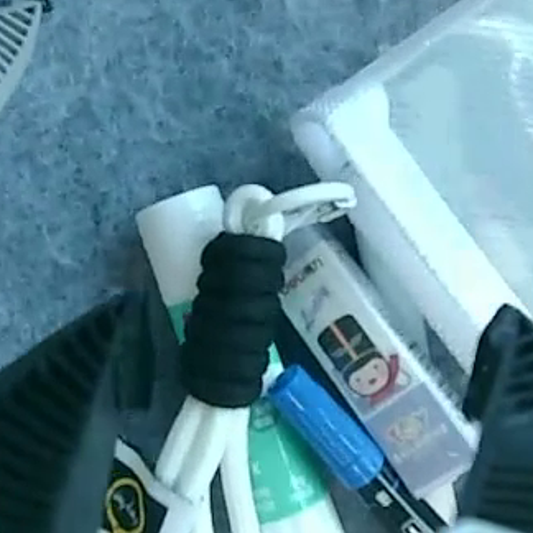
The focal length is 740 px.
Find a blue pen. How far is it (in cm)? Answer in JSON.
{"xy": [338, 438], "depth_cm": 15.0}
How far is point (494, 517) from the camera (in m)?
0.08
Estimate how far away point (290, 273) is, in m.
0.16
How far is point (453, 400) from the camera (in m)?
0.16
